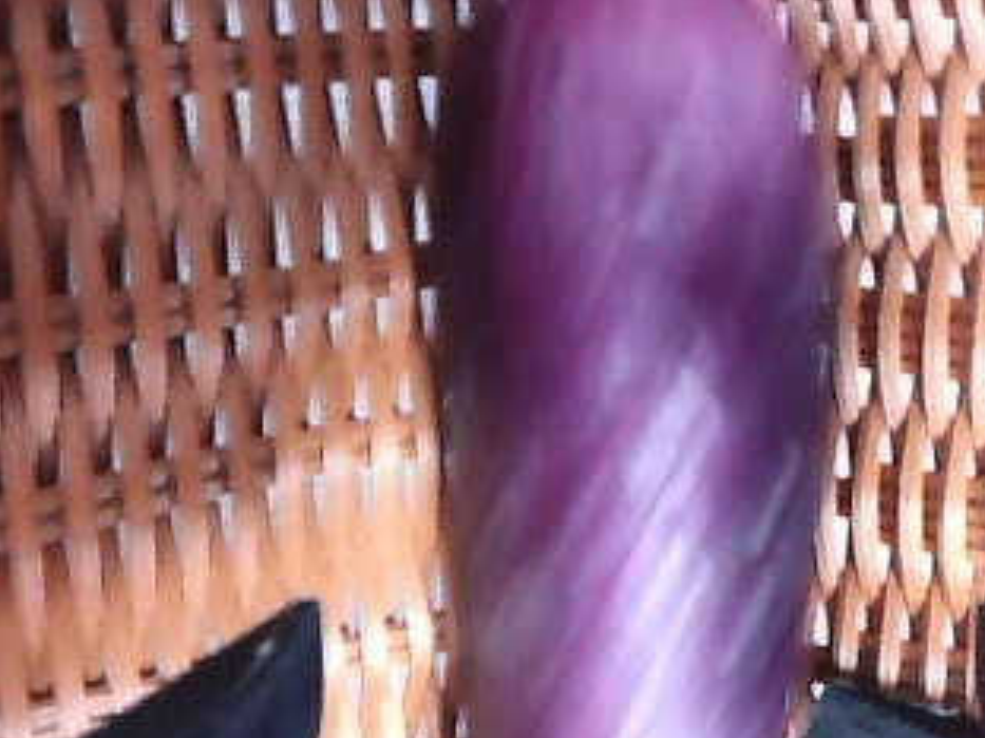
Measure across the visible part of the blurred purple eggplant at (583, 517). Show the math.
Real span ≈ 4.5 cm
Edge pixels: (444, 517), (815, 517)
Apparent span = 815 - 444 = 371 px
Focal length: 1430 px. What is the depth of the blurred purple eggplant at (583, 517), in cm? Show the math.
Distance = focal length × real span / apparent span = 1430 × 4.5 / 371 = 17.3 cm
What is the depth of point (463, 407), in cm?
17.2
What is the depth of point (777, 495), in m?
0.169
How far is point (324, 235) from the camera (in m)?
0.185
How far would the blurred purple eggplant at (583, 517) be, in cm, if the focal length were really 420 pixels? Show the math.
Distance = focal length × real span / apparent span = 420 × 4.5 / 371 = 5.1 cm
